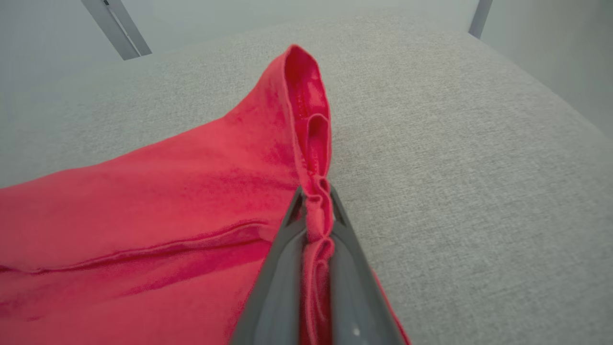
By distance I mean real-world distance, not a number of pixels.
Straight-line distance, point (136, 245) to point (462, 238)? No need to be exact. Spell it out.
Eighteen centimetres
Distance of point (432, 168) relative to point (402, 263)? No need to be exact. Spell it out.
Seven centimetres
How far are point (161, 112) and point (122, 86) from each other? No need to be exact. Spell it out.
Nine centimetres
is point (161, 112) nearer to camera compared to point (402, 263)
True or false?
False
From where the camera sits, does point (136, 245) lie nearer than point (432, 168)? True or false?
True
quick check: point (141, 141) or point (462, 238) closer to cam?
Point (462, 238)
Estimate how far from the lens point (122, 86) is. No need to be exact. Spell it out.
Twenty-six centimetres
